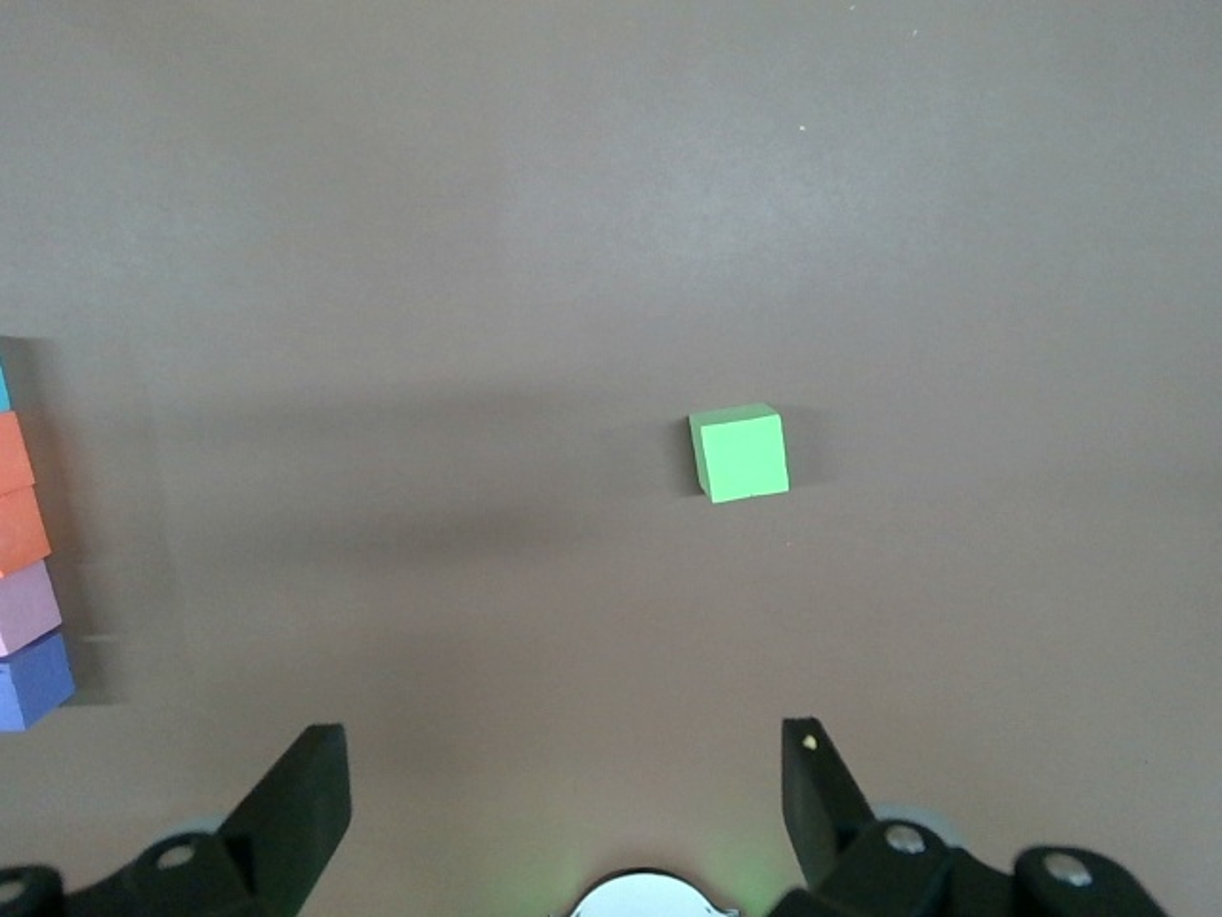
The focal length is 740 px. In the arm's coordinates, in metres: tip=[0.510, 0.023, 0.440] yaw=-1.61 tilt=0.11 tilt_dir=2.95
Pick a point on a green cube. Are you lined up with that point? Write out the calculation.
Green cube: pixel (739, 453)
Spot straight below the gripper: (605, 411)
Error right in the image ≈ 0.099 m
Error up in the image ≈ -0.024 m
Image right, in the arm's axes = (cos(yaw), sin(yaw)) = (cos(-1.61), sin(-1.61)) = (-0.039, -0.999)
Image up, in the arm's axes = (-sin(yaw), cos(yaw)) = (0.999, -0.039)
Move = error right · image right + error up · image up = 0.099 · (-0.039, -0.999) + (-0.024) · (0.999, -0.039) = (-0.028, -0.098) m
Target = tip + move = (0.510, 0.023) + (-0.028, -0.098) = (0.482, -0.075) m
Length of the move = √((-0.028)² + (-0.098)²) = 0.102 m
Lined up (within 0.02 m)? 0.102 ≥ 0.02, so no
